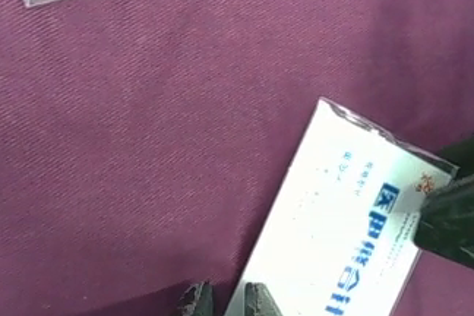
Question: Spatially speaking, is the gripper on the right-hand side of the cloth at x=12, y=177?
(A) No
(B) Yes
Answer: (B) Yes

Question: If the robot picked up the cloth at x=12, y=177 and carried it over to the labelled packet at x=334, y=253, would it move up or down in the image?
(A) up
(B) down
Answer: (B) down

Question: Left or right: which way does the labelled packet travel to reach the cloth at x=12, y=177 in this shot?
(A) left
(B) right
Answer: (A) left

